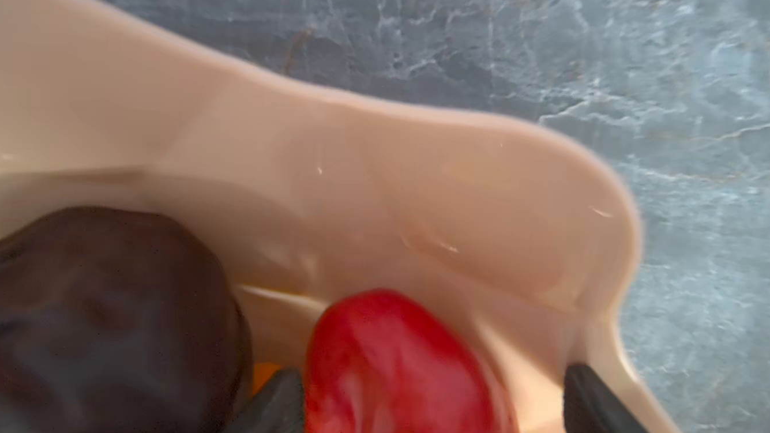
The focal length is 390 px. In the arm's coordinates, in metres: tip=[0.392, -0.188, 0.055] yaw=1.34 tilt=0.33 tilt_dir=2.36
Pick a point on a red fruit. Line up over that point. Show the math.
Red fruit: at (405, 399)
Where the gripper would land: (421, 395)
Offset right in the picture ~ -0.005 m
Offset up in the picture ~ 0.003 m
Picture right, in the arm's axes = (cos(yaw), sin(yaw)) = (cos(1.34), sin(1.34)) = (0.229, 0.973)
Picture up, in the arm's axes = (-sin(yaw), cos(yaw)) = (-0.973, 0.229)
Move = offset right * picture right + offset up * picture up = -0.005 * (0.229, 0.973) + 0.003 * (-0.973, 0.229) = (-0.004, -0.004) m
Goal = tip + move = (0.392, -0.188) + (-0.004, -0.004) = (0.388, -0.192) m
Distance to move = sqrt((-0.004)**2 + (-0.004)**2) = 0.006 m
Lined up before the move (within 0.02 m)? 0.006 < 0.02, so yes
